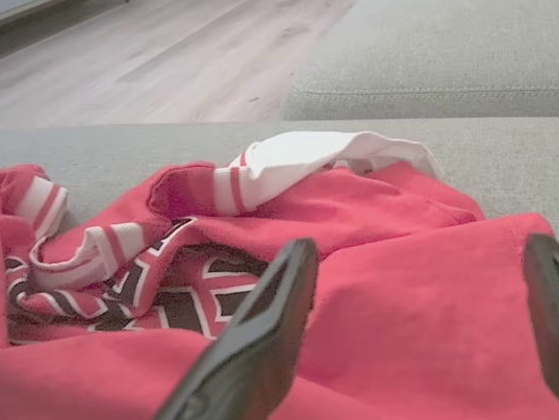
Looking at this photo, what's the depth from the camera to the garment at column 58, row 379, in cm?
~19 centimeters
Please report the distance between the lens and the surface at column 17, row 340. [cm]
~24 centimeters
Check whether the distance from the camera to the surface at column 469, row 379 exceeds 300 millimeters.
no
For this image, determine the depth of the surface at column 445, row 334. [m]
~0.18 meters
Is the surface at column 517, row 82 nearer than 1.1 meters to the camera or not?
yes
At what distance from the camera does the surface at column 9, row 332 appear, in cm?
~24 centimeters
